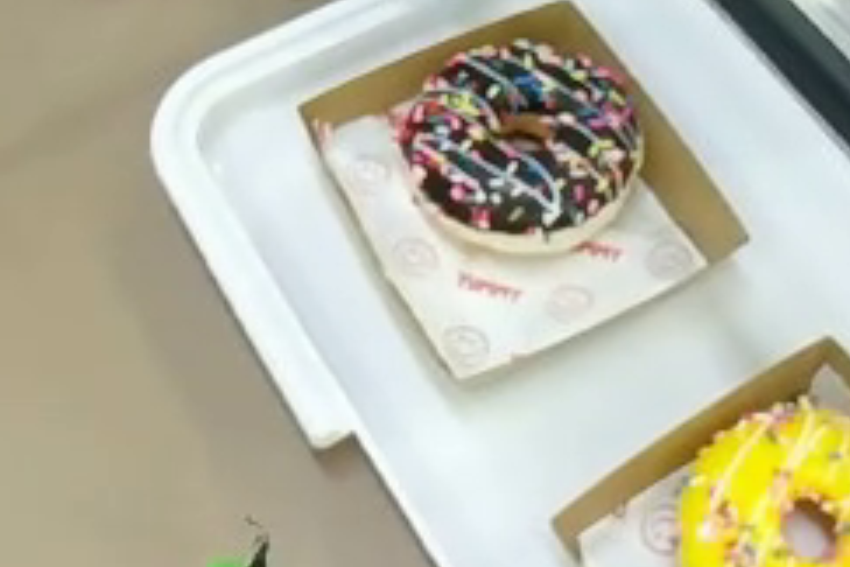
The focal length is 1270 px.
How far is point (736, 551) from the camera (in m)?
0.412
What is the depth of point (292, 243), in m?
0.497
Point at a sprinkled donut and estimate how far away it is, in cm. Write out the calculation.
Pixel: (522, 145)
Edges: (400, 147), (641, 147)
Span in pixels = 641 - 400 = 241 px
True span: about 9.4 cm
Distance = focal length * true span / span in pixels = 1270 * 9.4 / 241 = 49.5 cm
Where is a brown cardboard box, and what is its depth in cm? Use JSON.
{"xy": [781, 383], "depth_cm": 45.8}
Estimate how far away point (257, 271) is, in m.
0.469
